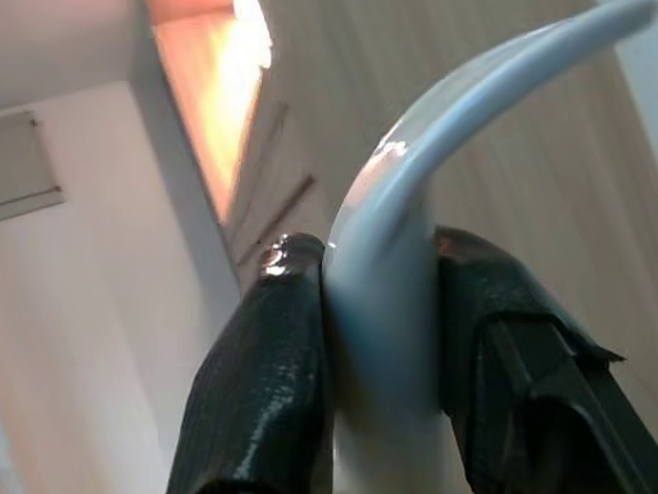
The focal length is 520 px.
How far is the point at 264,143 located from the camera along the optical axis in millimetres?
914

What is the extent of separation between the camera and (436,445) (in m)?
0.09

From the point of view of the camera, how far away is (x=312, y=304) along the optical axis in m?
0.07

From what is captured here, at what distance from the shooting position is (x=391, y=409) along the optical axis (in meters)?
0.08

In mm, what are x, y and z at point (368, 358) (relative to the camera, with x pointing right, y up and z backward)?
(6, -17, -77)

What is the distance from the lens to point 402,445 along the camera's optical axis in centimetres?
8.4

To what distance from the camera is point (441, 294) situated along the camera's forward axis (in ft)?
0.25

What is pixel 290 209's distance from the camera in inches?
36.60

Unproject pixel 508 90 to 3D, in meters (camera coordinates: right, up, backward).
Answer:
(0.022, 0.019, -0.065)

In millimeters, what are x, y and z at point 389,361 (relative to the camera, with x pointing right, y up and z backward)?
(9, -17, -77)

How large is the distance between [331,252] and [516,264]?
26 mm

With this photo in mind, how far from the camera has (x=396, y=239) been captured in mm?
70

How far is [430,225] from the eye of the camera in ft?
0.24

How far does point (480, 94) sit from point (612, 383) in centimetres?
4.3
